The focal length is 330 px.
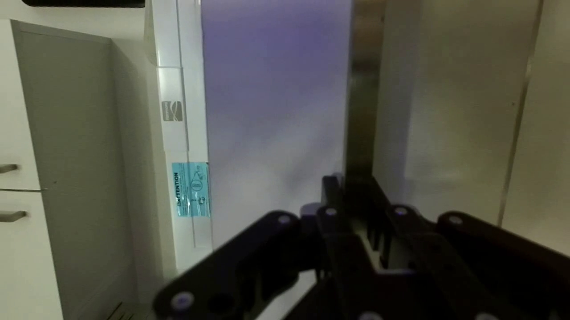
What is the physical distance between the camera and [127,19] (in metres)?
0.91

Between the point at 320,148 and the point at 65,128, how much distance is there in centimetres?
77.4

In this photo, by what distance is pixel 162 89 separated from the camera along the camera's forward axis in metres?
0.48

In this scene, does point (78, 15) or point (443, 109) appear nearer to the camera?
point (443, 109)

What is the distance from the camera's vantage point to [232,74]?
0.19 m

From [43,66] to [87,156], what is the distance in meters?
0.24

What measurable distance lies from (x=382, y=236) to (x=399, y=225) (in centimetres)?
1.8

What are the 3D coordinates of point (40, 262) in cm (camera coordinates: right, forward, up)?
(-55.1, 73.0, -22.6)

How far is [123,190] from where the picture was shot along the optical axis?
1.01 meters

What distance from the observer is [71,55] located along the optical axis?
30.11 inches

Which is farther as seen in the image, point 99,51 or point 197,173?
point 99,51

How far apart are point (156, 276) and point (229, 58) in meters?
1.11

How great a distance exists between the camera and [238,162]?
0.665 feet

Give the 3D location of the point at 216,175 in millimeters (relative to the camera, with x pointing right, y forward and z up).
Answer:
(-45, 206, -9)

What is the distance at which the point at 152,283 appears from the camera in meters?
1.12

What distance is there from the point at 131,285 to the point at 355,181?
1.15 m

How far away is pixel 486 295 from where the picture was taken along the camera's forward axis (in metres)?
0.08

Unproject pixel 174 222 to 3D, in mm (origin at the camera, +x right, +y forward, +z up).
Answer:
(-187, 543, -102)

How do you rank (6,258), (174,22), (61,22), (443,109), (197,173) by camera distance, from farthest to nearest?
(61,22)
(6,258)
(197,173)
(174,22)
(443,109)

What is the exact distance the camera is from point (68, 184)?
767mm

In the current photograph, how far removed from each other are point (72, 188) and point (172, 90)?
0.49 m

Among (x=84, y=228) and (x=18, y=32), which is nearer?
(x=18, y=32)

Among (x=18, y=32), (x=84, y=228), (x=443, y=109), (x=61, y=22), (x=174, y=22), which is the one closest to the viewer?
(x=443, y=109)
